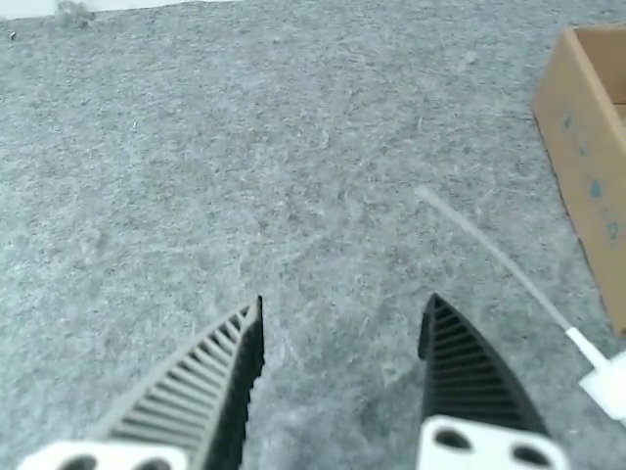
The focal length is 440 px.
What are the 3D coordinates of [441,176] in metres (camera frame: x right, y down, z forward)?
(0.075, -0.035, 0.256)

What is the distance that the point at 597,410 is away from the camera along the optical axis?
7.06 inches

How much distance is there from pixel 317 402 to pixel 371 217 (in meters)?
0.10

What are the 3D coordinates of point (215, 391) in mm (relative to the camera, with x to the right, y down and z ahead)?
(-20, 31, 90)

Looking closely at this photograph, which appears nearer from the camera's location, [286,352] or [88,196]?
[286,352]

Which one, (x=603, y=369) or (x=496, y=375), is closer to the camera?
(x=496, y=375)

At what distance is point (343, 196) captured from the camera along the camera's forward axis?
251 millimetres

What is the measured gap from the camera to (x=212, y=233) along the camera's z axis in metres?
0.24

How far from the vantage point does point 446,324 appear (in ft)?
0.39

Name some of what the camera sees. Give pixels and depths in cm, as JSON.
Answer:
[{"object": "box wall", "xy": [587, 166], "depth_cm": 21.5}]

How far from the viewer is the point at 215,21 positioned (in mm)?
370

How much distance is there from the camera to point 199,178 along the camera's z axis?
0.27 m

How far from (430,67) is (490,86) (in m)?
0.04

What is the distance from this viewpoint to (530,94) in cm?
29.3

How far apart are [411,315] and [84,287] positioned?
16.5cm

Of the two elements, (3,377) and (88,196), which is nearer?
(3,377)

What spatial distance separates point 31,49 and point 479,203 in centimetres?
37.3

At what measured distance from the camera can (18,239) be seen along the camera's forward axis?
9.85 inches
